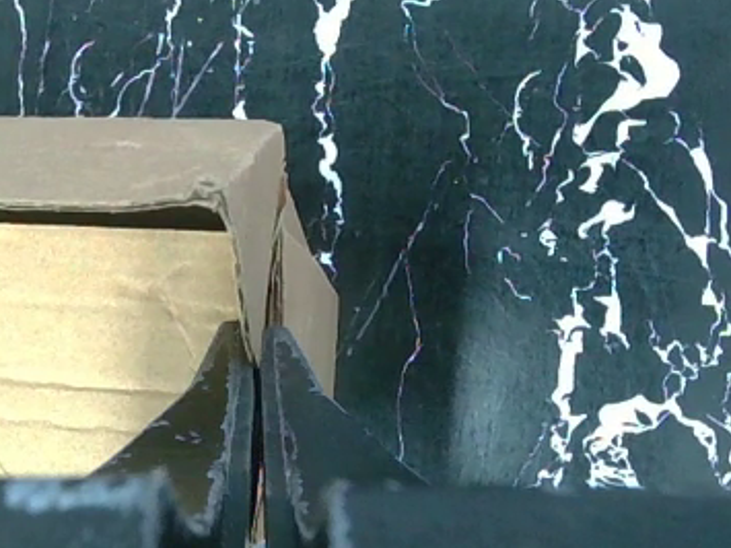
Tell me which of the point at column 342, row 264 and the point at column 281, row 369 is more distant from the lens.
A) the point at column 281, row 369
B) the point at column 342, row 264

B) the point at column 342, row 264

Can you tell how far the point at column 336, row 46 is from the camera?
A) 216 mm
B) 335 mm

B) 335 mm

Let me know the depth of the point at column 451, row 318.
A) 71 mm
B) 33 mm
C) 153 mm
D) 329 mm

D) 329 mm

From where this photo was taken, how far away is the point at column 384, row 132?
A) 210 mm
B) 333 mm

B) 333 mm

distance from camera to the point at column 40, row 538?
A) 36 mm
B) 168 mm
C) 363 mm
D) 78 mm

A) 36 mm

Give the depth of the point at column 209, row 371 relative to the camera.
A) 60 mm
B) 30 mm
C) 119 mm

C) 119 mm

